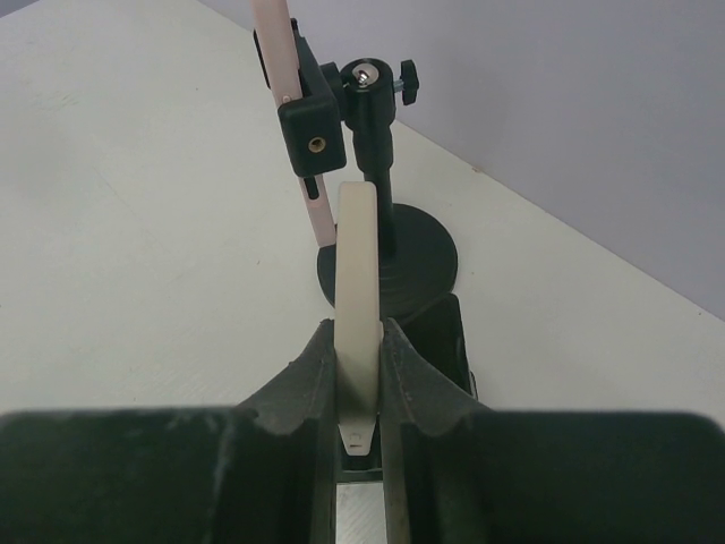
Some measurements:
I'm wondering how far the phone stand at x=423, y=252 is from the pink-edged slab at x=318, y=210.
Close to 139 millimetres.
Taking the point at x=356, y=240 as the closer one, how much farther is the pink-edged slab at x=318, y=210?
I'd say 102 millimetres.
Please give distance of the point at x=602, y=96 from the point at x=317, y=507.
It's about 307 millimetres.
Can you measure the point at x=604, y=105 to the point at x=384, y=18?
Estimated: 201 millimetres.
Please determine how far apart the point at x=109, y=179 and the point at x=295, y=261 are.
Somewhere around 227 millimetres.
Tell me how far into the scene the phone stand at x=423, y=252 sits, measured from the camera.
Roughly 351 millimetres.
Where along the depth axis is the point at x=295, y=261, counting from the camera?
I'd say 374 millimetres.
For the point at x=109, y=179 and the point at x=604, y=105, which is farther from the camera?
The farther one is the point at x=109, y=179.
